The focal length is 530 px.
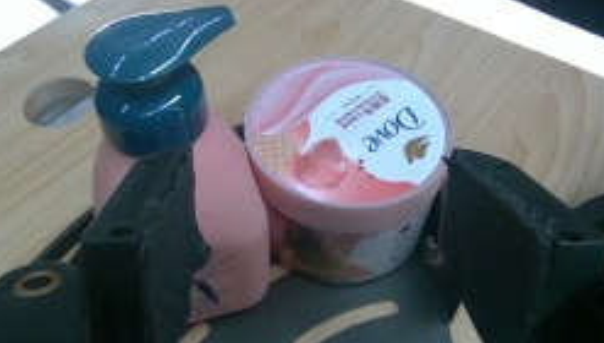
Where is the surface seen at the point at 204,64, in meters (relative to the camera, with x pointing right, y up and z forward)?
(-0.072, 0.078, 0.387)

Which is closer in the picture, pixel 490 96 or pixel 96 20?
pixel 490 96

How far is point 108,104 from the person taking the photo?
0.172 m

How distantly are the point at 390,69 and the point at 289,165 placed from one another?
3.20 inches

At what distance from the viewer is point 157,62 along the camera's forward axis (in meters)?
0.167

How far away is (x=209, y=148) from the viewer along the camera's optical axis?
19.4 cm

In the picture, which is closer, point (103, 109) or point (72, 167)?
point (103, 109)

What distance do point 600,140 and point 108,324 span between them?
1.144 feet

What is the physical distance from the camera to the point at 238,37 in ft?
1.338

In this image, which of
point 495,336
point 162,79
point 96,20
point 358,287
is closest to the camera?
point 495,336

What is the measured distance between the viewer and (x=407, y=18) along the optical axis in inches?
16.68

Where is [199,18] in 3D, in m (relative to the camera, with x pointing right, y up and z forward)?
(-0.034, 0.051, 0.174)

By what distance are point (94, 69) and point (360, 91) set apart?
5.35 inches

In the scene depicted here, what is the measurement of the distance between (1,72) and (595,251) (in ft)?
1.352

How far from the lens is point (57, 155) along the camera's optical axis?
330mm

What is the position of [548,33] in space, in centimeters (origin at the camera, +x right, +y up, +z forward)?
(58.6, 32.9, 129.5)

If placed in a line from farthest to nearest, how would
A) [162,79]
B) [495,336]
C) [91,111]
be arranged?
[91,111] → [162,79] → [495,336]

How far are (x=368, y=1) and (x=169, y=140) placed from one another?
0.305m

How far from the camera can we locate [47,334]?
0.059m

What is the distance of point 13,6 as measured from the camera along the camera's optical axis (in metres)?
1.461

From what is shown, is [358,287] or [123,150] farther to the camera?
[358,287]

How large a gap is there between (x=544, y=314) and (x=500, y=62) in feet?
1.139

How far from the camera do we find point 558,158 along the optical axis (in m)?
0.335
